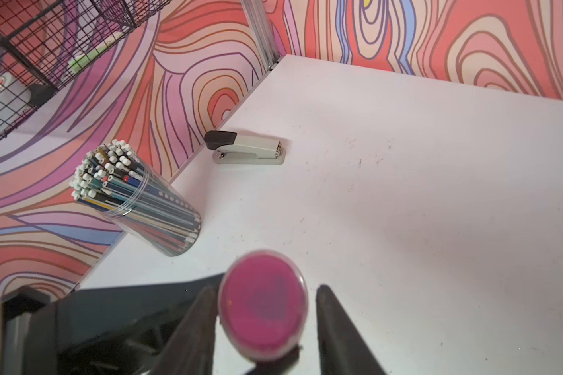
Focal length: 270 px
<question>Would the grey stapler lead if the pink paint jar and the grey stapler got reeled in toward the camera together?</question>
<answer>No.</answer>
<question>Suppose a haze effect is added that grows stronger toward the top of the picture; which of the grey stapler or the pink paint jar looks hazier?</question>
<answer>The grey stapler.</answer>
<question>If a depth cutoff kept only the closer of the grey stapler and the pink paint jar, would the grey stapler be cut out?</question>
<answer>Yes.</answer>
